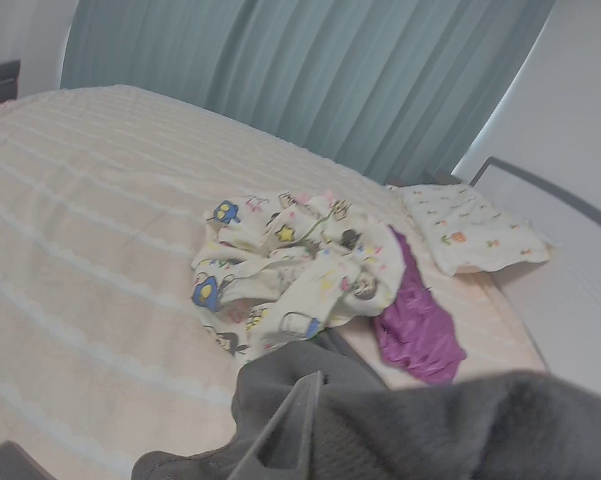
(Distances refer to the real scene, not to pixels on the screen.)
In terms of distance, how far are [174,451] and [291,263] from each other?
0.661ft

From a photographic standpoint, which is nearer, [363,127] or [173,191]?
[173,191]

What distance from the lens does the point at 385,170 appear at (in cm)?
145.6

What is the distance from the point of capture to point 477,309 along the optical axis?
485 millimetres

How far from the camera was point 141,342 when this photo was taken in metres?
0.179

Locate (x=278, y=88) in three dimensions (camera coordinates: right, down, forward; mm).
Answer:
(-151, -923, 1279)

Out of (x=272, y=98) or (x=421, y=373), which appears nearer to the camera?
(x=421, y=373)

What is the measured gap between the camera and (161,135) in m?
0.582

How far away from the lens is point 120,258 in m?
0.238

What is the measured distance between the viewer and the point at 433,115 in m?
1.207

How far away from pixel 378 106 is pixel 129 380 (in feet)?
5.097

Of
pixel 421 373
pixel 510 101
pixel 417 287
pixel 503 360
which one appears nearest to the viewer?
pixel 421 373

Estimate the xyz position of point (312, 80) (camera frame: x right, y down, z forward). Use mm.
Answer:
(51, -954, 1224)

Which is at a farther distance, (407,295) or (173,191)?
(173,191)

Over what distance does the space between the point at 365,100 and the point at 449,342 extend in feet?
4.569

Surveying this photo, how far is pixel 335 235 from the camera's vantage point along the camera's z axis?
278 millimetres

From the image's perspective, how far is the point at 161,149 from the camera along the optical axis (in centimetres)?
50.5

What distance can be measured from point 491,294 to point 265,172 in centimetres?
80.4

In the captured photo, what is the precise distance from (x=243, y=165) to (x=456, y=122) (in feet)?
4.592

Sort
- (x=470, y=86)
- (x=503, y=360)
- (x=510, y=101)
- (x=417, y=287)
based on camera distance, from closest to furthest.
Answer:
(x=417, y=287) < (x=503, y=360) < (x=510, y=101) < (x=470, y=86)

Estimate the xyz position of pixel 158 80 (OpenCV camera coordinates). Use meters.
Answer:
(-0.992, -1.109, 1.290)

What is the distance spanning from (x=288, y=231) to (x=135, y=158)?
410mm

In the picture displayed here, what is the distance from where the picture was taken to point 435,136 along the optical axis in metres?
1.276
